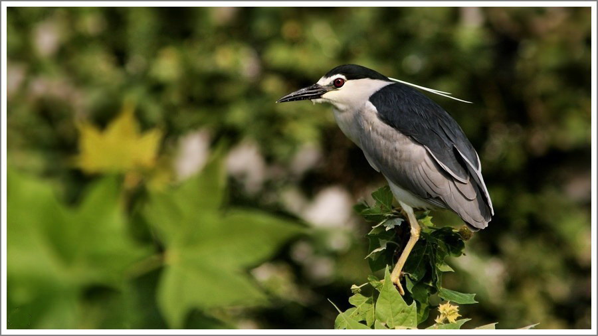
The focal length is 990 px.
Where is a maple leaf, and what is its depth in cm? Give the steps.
Location: (210, 246)
Endpoints: (208, 308), (212, 159)
Apparent span = √((212 - 208)² + (308 - 159)²) = 149 px
True span ≈ 14.0 cm
Distance from the camera = focal length · true span / apparent span = 990 · 14.0 / 149 = 93.0 cm
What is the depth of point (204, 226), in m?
0.935
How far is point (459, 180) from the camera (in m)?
1.042
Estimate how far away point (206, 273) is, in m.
0.935
